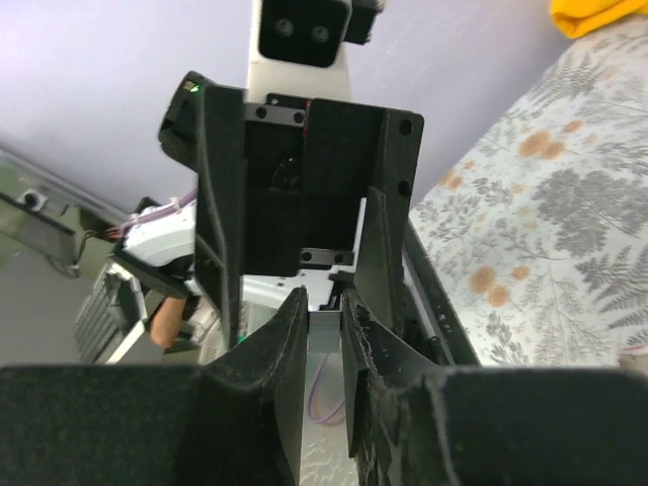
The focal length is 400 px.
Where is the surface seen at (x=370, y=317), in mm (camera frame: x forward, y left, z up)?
(110, -12, -19)

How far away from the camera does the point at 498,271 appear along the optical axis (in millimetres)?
510

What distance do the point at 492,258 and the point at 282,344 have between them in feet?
1.636

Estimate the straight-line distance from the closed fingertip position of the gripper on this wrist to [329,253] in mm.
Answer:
87

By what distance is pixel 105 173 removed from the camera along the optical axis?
725mm

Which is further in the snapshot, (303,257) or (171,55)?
(171,55)

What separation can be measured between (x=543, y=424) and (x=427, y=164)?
2.533 ft

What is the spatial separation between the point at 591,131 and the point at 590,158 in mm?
46

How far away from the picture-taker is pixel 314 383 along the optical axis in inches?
28.90

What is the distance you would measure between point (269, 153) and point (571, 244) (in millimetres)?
387

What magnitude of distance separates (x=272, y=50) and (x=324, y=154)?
0.192 feet

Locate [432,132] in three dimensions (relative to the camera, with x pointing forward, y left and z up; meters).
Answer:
(0.727, -0.193, 0.212)

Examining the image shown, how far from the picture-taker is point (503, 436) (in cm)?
3.0

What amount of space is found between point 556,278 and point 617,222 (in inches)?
3.29

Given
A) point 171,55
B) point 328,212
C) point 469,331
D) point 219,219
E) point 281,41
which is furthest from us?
point 171,55

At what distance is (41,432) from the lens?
0.101ft

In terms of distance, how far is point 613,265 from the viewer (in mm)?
394

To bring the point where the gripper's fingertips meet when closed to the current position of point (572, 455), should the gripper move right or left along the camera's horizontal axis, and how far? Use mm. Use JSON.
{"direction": "right", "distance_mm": 19}

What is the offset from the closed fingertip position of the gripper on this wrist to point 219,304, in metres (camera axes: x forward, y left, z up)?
(0.030, 0.048, -0.007)

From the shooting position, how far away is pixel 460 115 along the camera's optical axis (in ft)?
2.338

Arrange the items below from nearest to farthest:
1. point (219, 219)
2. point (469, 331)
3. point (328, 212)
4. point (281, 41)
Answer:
1. point (219, 219)
2. point (281, 41)
3. point (328, 212)
4. point (469, 331)

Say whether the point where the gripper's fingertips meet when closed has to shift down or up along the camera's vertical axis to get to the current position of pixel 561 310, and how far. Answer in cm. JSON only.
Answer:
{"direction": "down", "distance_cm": 4.8}

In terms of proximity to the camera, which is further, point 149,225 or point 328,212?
point 149,225

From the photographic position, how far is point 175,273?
506mm

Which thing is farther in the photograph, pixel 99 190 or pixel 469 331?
pixel 99 190

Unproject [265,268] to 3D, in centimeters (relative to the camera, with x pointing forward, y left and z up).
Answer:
(22.2, 3.5, -1.2)

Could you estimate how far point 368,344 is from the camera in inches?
3.53
